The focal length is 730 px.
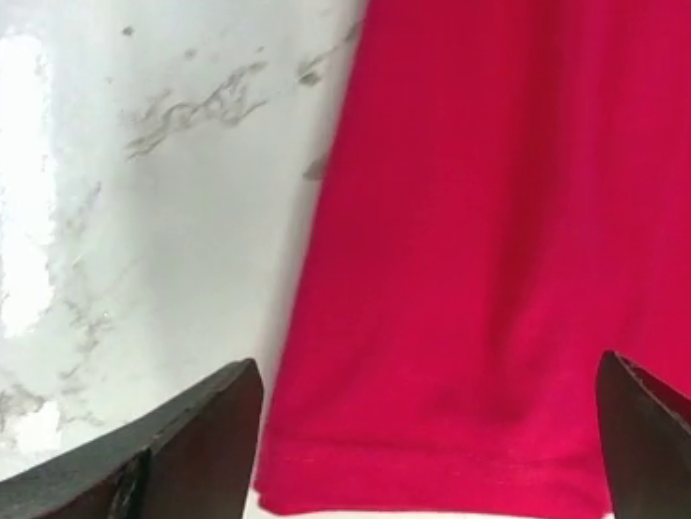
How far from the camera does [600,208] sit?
0.717 feet

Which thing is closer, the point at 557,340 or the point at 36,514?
the point at 36,514

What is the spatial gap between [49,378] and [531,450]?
0.146m

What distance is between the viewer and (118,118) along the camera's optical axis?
19.1 cm

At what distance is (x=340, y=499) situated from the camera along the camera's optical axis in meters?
0.225

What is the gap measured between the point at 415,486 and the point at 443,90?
0.400ft

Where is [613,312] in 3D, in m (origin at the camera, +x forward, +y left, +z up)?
(0.229, -0.087, -0.017)

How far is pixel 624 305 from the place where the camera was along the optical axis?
229mm

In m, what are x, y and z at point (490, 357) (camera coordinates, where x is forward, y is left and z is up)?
(0.223, -0.045, -0.030)

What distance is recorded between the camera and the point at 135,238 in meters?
0.198

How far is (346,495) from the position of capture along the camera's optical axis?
0.738 feet

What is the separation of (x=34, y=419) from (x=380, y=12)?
14.2 centimetres

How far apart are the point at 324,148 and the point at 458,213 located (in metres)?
0.043

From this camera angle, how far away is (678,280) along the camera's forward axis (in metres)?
0.231

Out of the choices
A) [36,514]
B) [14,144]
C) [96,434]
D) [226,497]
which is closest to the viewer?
[36,514]

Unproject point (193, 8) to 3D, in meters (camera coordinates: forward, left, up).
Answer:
(0.188, 0.037, 0.062)

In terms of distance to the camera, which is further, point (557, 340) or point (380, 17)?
point (557, 340)

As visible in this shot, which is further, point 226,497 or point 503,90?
point 503,90

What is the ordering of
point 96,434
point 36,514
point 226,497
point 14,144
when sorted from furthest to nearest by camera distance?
1. point 96,434
2. point 14,144
3. point 226,497
4. point 36,514

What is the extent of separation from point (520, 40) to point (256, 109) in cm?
7.5

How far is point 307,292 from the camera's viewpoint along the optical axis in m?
0.209

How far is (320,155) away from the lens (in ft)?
0.665

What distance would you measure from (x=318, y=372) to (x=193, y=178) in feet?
0.212
